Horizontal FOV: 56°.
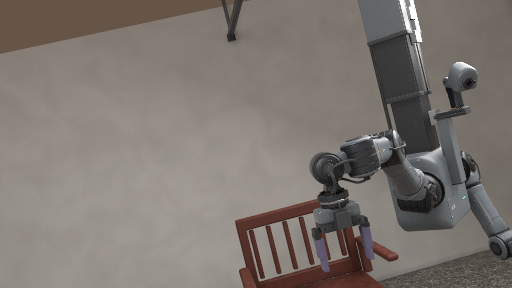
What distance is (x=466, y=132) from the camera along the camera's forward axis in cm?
446.6

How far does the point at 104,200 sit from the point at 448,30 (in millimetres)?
3430

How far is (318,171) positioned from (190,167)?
3.229 metres

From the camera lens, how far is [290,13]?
4294 millimetres

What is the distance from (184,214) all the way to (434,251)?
228.9 centimetres

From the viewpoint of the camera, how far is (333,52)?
170.62 inches

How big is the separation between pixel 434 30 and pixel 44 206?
3766 mm

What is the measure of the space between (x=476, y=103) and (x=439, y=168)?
3195mm

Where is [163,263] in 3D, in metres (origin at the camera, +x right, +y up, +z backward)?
(-0.793, -1.024, -4.152)

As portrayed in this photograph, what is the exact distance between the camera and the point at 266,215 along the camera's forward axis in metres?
3.207

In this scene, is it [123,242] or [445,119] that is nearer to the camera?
[445,119]

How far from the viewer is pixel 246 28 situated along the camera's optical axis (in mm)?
4249

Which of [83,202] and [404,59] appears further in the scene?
[83,202]

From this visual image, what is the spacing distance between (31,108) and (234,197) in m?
1.860

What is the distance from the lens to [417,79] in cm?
170.9

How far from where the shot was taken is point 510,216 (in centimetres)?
450.6

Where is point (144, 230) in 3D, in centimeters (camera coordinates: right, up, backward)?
(-95.2, -73.9, -413.7)

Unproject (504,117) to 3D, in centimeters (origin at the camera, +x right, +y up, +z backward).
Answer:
(231.2, 24.7, -450.8)

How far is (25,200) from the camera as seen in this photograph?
4032 mm

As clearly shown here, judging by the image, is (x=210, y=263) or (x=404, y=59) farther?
(x=210, y=263)

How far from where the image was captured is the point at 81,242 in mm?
4079
